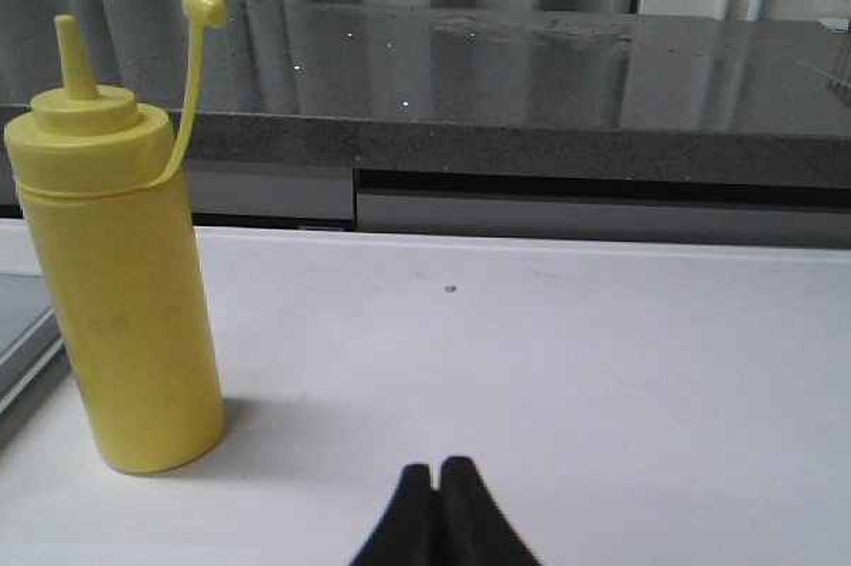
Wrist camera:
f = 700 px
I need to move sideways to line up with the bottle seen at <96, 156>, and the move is 128 mm to the left.
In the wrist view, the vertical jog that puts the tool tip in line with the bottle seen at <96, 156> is 38 mm up.
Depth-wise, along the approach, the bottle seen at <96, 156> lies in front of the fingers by 162 mm.
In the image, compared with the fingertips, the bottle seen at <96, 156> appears higher.
